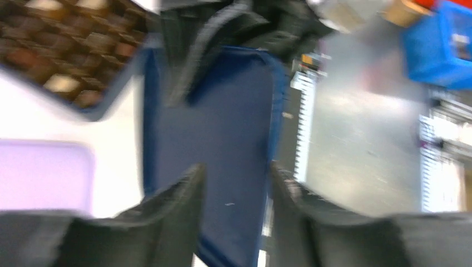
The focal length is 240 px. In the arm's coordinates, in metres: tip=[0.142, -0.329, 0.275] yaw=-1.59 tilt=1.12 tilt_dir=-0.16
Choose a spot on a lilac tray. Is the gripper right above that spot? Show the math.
Lilac tray: pixel (46, 168)
Where the gripper would land: (223, 168)
Offset right in the image ≈ -0.202 m
Offset up in the image ≈ 0.013 m
Image right, in the arm's axes = (cos(yaw), sin(yaw)) = (cos(-1.59), sin(-1.59)) = (-0.019, -1.000)
Image up, in the arm's axes = (-sin(yaw), cos(yaw)) = (1.000, -0.019)
Move = offset right × image right + offset up × image up = -0.202 × (-0.019, -1.000) + 0.013 × (1.000, -0.019) = (0.017, 0.202) m
New position = tip + move = (0.142, -0.329) + (0.017, 0.202) = (0.159, -0.127) m
Length of the move = √(0.017² + 0.202²) = 0.203 m
Lined up (within 0.02 m)? 0.203 ≥ 0.02, so no
